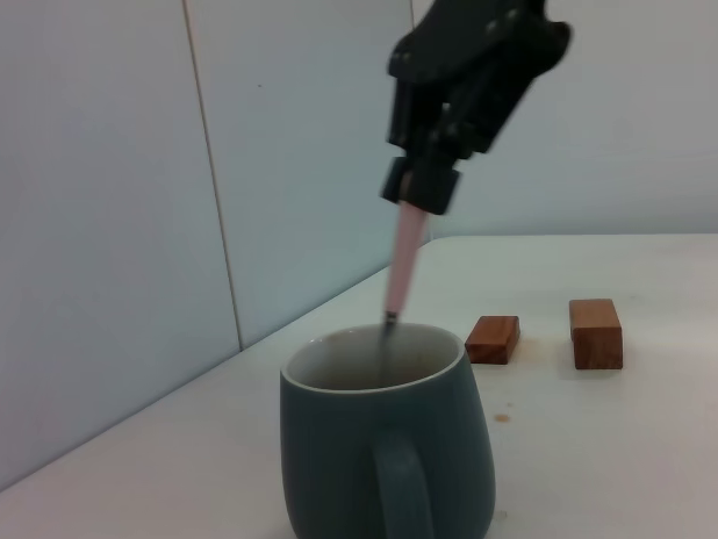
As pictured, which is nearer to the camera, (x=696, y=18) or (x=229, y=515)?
(x=229, y=515)

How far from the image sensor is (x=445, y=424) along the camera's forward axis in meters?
0.27

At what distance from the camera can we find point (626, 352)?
0.48 m

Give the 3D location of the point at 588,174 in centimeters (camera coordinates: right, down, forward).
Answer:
(25.9, -10.7, 80.9)

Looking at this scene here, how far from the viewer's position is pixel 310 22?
2.161 ft

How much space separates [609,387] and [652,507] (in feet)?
0.41

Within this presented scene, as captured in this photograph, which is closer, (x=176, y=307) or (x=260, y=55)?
(x=176, y=307)

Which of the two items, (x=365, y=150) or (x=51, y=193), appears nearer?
(x=51, y=193)

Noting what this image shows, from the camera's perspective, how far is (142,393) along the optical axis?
0.50 meters

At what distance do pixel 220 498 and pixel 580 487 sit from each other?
7.10 inches

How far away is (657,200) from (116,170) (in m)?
0.58

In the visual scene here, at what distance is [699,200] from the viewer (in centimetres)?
76.5

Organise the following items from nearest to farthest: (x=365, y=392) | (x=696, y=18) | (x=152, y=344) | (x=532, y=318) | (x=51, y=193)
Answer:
(x=365, y=392) < (x=51, y=193) < (x=152, y=344) < (x=532, y=318) < (x=696, y=18)

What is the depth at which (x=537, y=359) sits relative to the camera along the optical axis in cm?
49.0

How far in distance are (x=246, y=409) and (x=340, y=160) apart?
1.044ft

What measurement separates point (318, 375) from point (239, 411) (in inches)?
6.67

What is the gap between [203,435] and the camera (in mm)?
444

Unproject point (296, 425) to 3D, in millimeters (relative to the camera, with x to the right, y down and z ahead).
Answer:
(-25, 62, 280)

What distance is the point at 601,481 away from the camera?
342 mm

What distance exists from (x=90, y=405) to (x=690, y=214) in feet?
2.08

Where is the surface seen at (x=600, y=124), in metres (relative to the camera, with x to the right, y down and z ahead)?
(0.266, -0.160, 0.790)

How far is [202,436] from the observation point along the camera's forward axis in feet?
1.46

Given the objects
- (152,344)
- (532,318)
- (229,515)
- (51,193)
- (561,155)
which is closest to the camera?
(229,515)
